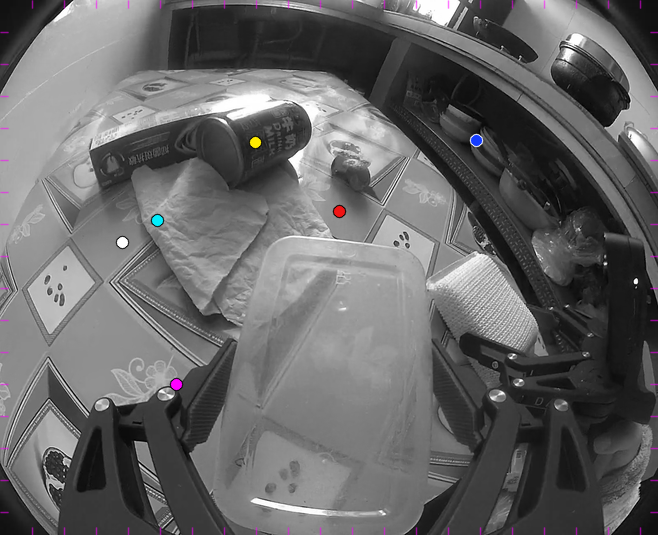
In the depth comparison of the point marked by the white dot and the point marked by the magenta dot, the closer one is the point marked by the magenta dot.
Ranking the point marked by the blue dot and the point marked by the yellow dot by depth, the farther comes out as the point marked by the blue dot.
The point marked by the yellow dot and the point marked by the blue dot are 0.98 metres apart.
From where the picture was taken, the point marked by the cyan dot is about 0.15 metres away.
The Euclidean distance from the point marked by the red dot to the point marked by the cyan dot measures 0.15 metres.
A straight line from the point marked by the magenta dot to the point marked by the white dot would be 0.12 metres long.
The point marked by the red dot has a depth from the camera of 0.22 metres.
